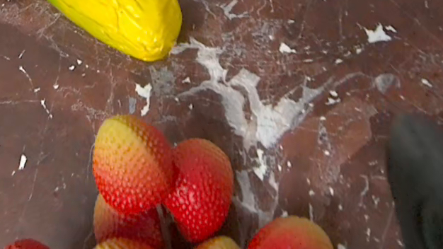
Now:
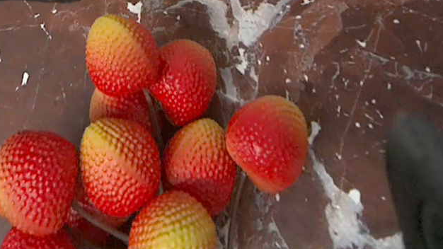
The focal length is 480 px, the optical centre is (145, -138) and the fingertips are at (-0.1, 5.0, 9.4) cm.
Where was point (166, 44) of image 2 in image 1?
[179, 145]
